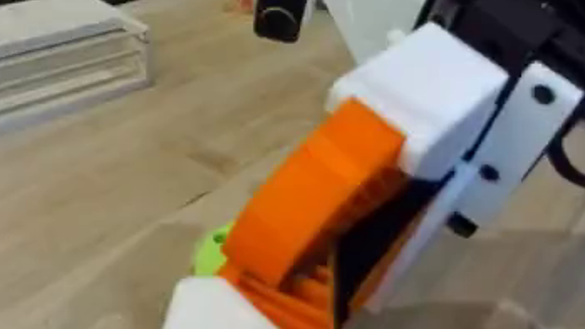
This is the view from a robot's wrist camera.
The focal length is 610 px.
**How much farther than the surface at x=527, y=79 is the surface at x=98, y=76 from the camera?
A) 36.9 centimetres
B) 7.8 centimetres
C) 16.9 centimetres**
A

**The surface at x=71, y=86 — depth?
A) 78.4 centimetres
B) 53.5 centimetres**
B

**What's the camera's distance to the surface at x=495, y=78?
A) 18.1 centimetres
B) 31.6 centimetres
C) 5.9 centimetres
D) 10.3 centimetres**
A

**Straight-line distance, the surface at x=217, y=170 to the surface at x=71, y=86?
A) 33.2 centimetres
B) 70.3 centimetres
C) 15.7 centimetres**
C

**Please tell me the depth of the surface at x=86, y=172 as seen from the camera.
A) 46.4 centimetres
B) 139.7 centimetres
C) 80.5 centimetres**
A

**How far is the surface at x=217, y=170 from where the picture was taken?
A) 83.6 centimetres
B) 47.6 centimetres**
B

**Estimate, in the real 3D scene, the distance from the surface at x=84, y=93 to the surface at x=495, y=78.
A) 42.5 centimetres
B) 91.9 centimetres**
A

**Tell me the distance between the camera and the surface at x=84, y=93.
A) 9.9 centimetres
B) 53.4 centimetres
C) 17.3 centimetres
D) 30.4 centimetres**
B

